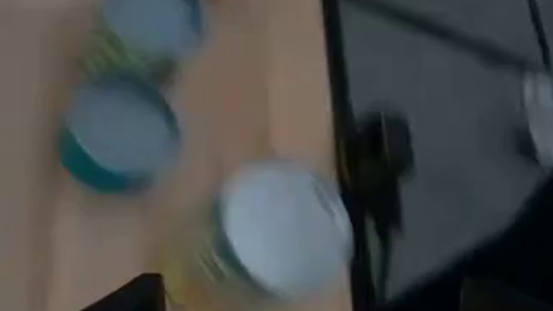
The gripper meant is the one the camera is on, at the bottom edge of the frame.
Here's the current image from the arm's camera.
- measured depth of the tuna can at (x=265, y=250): 24.6 centimetres.
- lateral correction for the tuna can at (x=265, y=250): Left.
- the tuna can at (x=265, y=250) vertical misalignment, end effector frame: Down: 4.7 centimetres.
